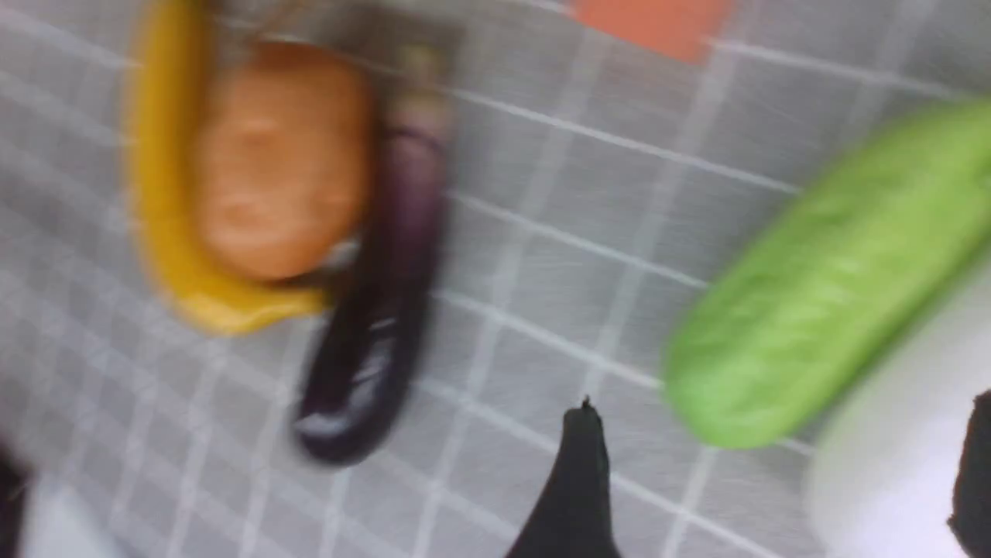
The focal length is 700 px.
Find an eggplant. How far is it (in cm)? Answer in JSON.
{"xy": [366, 355], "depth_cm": 27.9}
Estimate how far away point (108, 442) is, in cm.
38.9
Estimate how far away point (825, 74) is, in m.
0.217
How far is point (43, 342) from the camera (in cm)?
40.4
